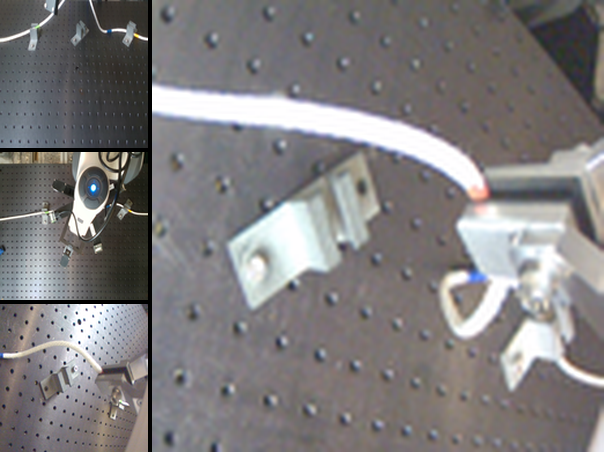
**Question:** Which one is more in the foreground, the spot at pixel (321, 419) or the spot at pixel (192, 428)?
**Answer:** the spot at pixel (192, 428)

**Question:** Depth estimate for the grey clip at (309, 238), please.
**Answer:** approximately 233 millimeters

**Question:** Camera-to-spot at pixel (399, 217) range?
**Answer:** approximately 289 millimeters

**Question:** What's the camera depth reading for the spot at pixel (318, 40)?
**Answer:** approximately 254 millimeters

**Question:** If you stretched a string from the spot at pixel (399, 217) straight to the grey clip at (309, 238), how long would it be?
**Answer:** approximately 75 millimeters

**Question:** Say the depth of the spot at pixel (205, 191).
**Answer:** approximately 218 millimeters

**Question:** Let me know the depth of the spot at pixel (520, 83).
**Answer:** approximately 364 millimeters

